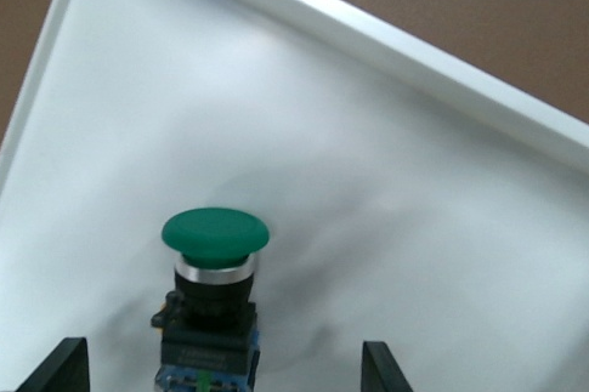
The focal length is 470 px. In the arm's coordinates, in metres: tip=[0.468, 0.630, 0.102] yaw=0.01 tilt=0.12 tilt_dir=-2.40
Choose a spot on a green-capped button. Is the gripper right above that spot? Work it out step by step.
Green-capped button: at (215, 308)
Where the gripper would land: (231, 345)
Error right in the picture ≈ -0.006 m
Error up in the picture ≈ 0.014 m
Picture right, in the arm's axes = (cos(yaw), sin(yaw)) = (cos(0.01), sin(0.01)) = (1.000, 0.010)
Picture up, in the arm's axes = (-sin(yaw), cos(yaw)) = (-0.010, 1.000)
Move = error right · picture right + error up · picture up = -0.006 · (1.000, 0.010) + 0.014 · (-0.010, 1.000) = (-0.006, 0.014) m
Target = tip + move = (0.468, 0.630) + (-0.006, 0.014) = (0.462, 0.644) m
Length of the move = √((-0.006)² + 0.014²) = 0.015 m
Lined up (within 0.02 m)? 0.015 < 0.02, so yes
